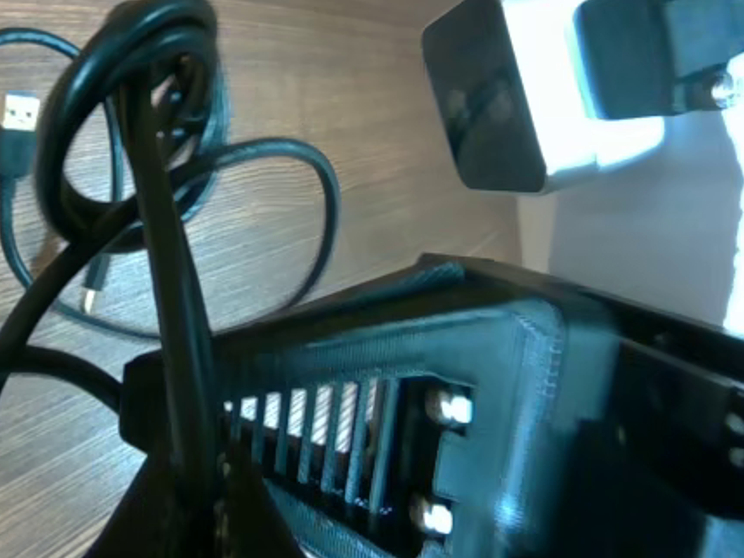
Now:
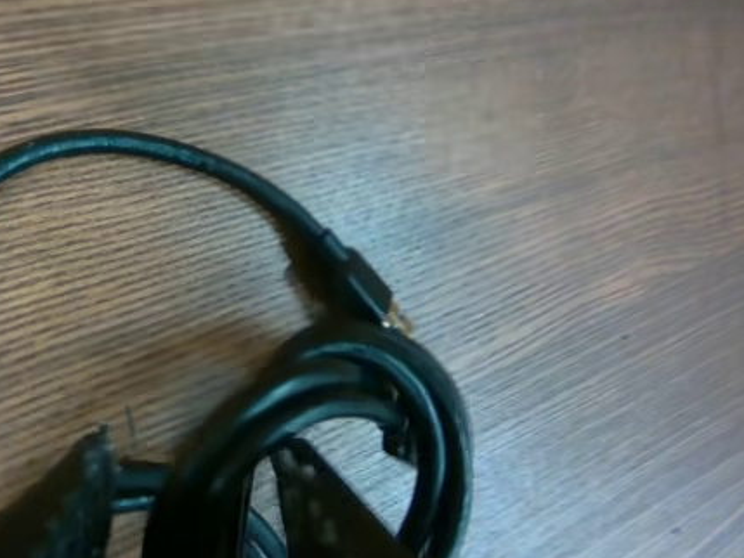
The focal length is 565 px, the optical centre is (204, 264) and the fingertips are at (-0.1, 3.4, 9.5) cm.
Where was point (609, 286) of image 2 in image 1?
[235, 215]
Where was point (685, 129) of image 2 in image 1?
[283, 129]
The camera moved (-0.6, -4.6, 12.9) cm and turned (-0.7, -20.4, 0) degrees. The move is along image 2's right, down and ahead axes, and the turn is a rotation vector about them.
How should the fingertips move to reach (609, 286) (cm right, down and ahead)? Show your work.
Match in image 1: (235, 215)
Lens distortion: small
Corrected for the turn = (235, 215) rotated by (0.7, 20.4, 0) degrees = (450, 203)
Disparity in x = 450 − 609 = -159 px
Pixels from centre = 450 − 204 = 246 px
Depth = (focal length × move right − pixels from centre × move ahead) / disparity = (565 × (-0.6) − 246 × 12.9) / (-159) = (-339 − 3173.4) / (-159) = -3512.4 / (-159) = 22.1 cm
Right of the camera ≈ 16.1 cm
Down from the camera ≈ 0.9 cm
From the fingertips = (right, down, depth) − fingertips = (16.1, 0.9, 22.1) − (-0.1, 3.4, 9.5) = (16.2, -2.5, 12.6) cm
Between the fingers? no
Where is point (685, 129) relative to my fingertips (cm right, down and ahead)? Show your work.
Match in image 1: (283, 129)
Lens distortion: small
Corrected for the turn = (283, 129) rotated by (0.7, 20.4, 0) degrees = (510, 104)
Disparity in x = 510 − 685 = -175 px
Pixels from centre = 510 − 204 = 306 px
Depth = (focal length × move right − pixels from centre × move ahead) / disparity = (565 × (-0.6) − 306 × 12.9) / (-175) = (-339 − 3947.4) / (-175) = -4286.4 / (-175) = 24.5 cm
Right of the camera ≈ 21.2 cm
Down from the camera ≈ -6.0 cm
From the fingertips = (right, down, depth) − fingertips = (21.2, -6.0, 24.5) − (-0.1, 3.4, 9.5) = (21.3, -9.4, 15.0) cm
Between the fingers? no
